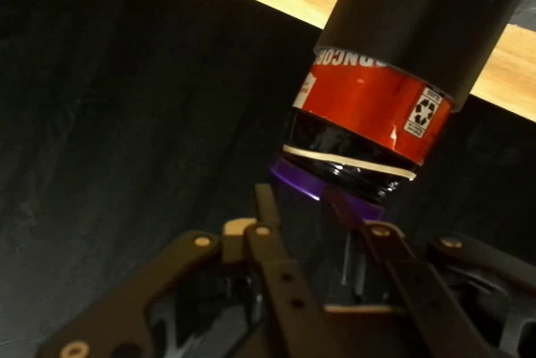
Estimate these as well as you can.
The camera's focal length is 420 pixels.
true width of the orange-red label	3.2 centimeters.
the orange-red label actual length	6.7 centimeters.
the orange-red label depth estimate	18.8 centimeters.
the purple-rimmed lid depth value	19.9 centimeters.
